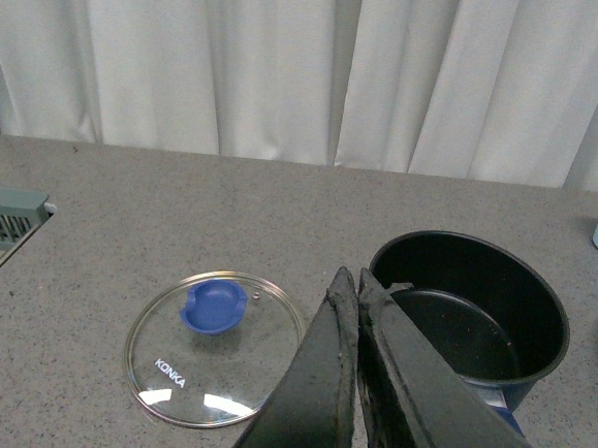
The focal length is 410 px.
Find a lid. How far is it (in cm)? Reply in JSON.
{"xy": [212, 345], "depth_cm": 39.4}
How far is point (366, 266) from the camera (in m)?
0.50
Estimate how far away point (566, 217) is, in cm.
62.7
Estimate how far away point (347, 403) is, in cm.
6.1
